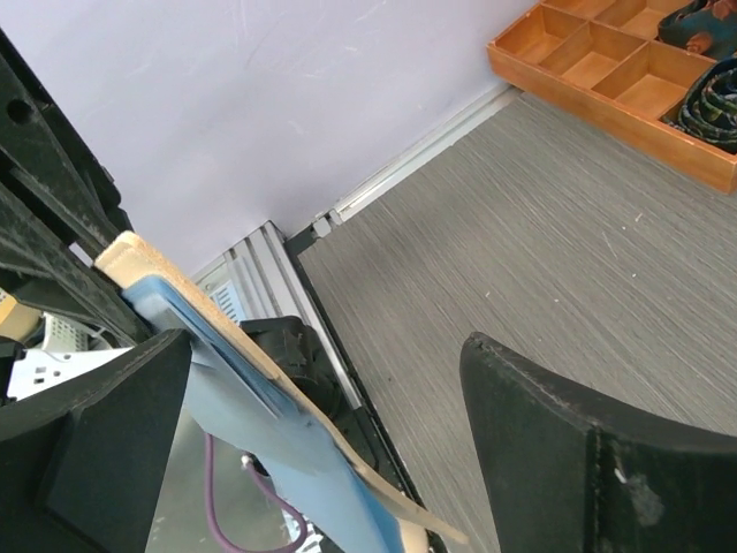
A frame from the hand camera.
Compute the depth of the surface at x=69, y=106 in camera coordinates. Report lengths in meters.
Approx. 0.526 m.

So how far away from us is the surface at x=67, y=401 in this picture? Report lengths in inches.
Approx. 3.4 in.

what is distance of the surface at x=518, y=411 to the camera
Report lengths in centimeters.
Approx. 10.6 cm.

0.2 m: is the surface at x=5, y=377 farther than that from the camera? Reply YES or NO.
YES.

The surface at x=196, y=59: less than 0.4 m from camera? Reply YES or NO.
NO.

